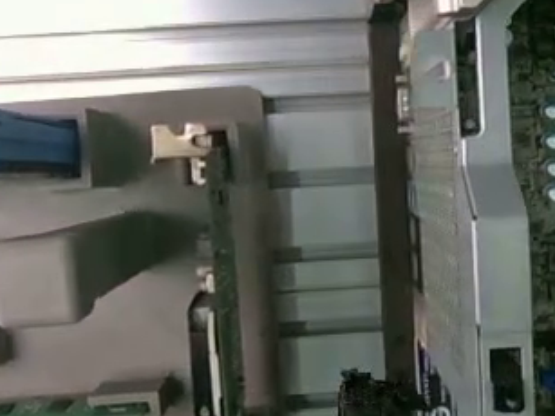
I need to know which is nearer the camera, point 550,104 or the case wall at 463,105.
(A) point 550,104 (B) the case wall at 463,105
B
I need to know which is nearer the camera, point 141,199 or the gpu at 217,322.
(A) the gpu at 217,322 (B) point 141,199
A
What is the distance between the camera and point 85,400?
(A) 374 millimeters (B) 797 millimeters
A
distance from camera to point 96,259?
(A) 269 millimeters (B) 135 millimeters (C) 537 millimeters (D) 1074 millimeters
A
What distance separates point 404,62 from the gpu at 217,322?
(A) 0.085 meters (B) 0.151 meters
B
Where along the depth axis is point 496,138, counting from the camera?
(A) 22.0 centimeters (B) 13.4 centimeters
A
